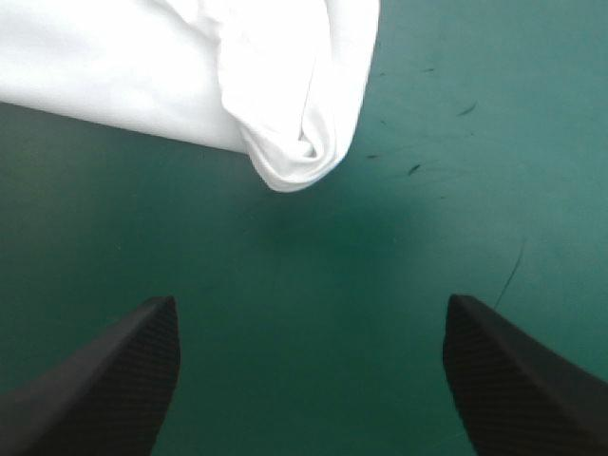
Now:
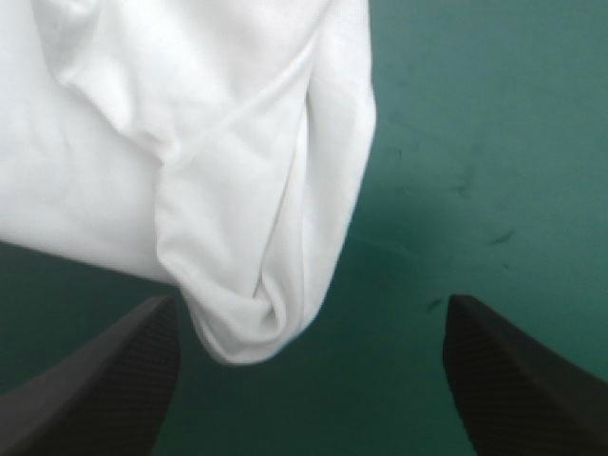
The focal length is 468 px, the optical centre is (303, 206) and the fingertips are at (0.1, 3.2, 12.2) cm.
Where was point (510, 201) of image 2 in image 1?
[470, 79]
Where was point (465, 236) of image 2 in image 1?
[437, 110]
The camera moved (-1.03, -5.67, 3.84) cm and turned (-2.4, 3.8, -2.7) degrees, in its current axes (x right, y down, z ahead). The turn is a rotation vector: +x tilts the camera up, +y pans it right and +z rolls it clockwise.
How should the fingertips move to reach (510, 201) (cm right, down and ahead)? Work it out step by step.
In image 1: (470, 79)
Lens distortion: small
Corrected for the turn = (470, 79) rotated by (2.4, -3.8, 2.7) degrees = (444, 68)
Shift in y = 68 - 201 = -133 px
Pixels from centre = 68 - 206 = -138 px
Depth = (focal length × move down - pixels from centre × move ahead) / shift = (468 × (-5.67) - (-138) × 3.84) / (-133) = (-2653.56 - (-529.92)) / (-133) = -2123.64 / (-133) = 16.0 cm
Right of the camera = (x - centre x) × depth / focal length = (510 - 303) × 16.0 / 468 = 7.1 cm
Down from the camera = (y - centre y) × depth / focal length = (201 - 206) × 16.0 / 468 = -0.2 cm
Offset = (right, down, depth) - fingertips = (7.1, -0.2, 16.0) - (0.1, 3.2, 12.2) = (7.0, -3.4, 3.8) cm
Would the fingertips close on that exact spot? no
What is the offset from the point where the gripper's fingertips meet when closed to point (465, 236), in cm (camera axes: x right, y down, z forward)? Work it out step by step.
In image 1: (437, 110)
Lens distortion: small
Corrected for the turn = (437, 110) rotated by (2.4, -3.8, 2.7) degrees = (410, 97)
Shift in y = 97 - 236 = -139 px
Pixels from centre = 97 - 206 = -109 px
Depth = (focal length × move down - pixels from centre × move ahead) / shift = (468 × (-5.67) - (-109) × 3.84) / (-139) = (-2653.56 - (-418.56)) / (-139) = -2235 / (-139) = 16.1 cm
Right of the camera = (x - centre x) × depth / focal length = (465 - 303) × 16.1 / 468 = 5.6 cm
Down from the camera = (y - centre y) × depth / focal length = (236 - 206) × 16.1 / 468 = 1.0 cm
Offset = (right, down, depth) - fingertips = (5.6, 1.0, 16.1) - (0.1, 3.2, 12.2) = (5.5, -2.2, 3.9) cm
Would the fingertips close on that exact spot? no
